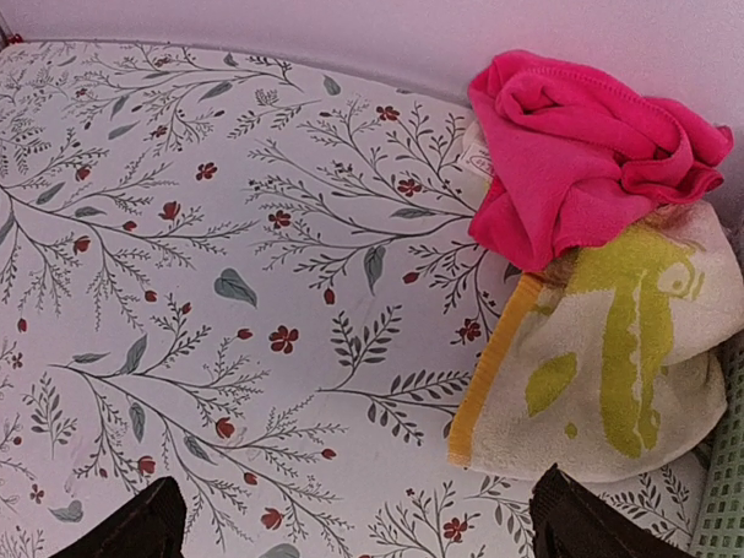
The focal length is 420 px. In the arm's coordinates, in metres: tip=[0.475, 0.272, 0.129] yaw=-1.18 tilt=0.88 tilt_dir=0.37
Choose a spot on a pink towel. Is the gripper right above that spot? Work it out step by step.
Pink towel: pixel (590, 153)
Spot straight below the gripper: (355, 487)
Error right in the image ≈ 0.147 m
Error up in the image ≈ 0.174 m
Image right, in the arm's axes = (cos(yaw), sin(yaw)) = (cos(-1.18), sin(-1.18)) = (0.381, -0.925)
Image up, in the arm's axes = (-sin(yaw), cos(yaw)) = (0.925, 0.381)
Move = error right · image right + error up · image up = 0.147 · (0.381, -0.925) + 0.174 · (0.925, 0.381) = (0.217, -0.070) m
Target = tip + move = (0.475, 0.272) + (0.217, -0.070) = (0.692, 0.202) m
Length of the move = √(0.217² + (-0.070)²) = 0.228 m
Lined up (within 0.02 m)? 0.228 ≥ 0.02, so no
